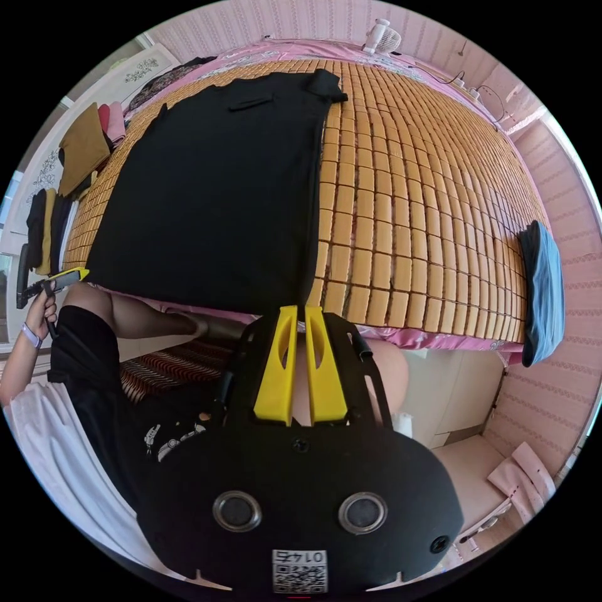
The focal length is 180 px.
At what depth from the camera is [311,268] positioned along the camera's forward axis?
0.175 meters

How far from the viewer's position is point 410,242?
0.173 meters

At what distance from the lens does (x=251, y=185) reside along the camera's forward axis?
182 mm

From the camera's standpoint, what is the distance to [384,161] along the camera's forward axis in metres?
0.174

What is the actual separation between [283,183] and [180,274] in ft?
0.557

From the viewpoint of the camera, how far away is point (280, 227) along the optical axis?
180mm

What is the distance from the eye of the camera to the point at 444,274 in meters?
0.169

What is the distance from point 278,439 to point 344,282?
158 mm

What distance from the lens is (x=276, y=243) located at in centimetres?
18.0

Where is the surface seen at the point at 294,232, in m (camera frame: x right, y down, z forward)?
(-0.008, -0.081, 0.179)

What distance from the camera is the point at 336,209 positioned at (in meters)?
0.178

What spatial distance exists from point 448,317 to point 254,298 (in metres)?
0.230

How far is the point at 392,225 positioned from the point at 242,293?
0.614ft

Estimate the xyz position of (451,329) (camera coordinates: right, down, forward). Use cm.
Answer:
(18.3, 2.7, 16.9)

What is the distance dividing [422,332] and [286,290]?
0.552 feet

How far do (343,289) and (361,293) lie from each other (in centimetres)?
2.0

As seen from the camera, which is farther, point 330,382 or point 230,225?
point 230,225

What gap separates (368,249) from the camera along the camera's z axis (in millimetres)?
176

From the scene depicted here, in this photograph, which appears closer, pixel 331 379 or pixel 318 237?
pixel 331 379

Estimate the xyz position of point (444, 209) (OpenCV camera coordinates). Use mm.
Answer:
(194, -133, 169)

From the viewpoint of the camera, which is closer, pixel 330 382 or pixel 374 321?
pixel 330 382
